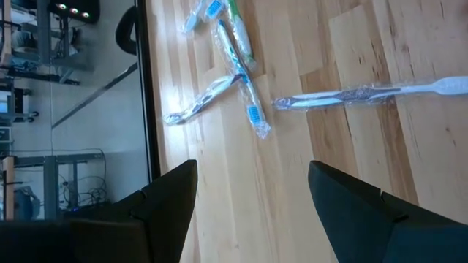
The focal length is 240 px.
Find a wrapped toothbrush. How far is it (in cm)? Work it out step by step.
Position in the image: (365, 93)
Opposite edges: (369, 85), (371, 104)
Span in pixels = √((371 - 369)² + (104 - 85)²) = 19 px
True span ≈ 1.9 cm
Depth = focal length × true span / span in pixels = 240 × 1.9 / 19 = 24.0 cm
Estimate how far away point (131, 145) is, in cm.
246.5
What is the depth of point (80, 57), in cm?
329.3
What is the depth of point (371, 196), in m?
0.071
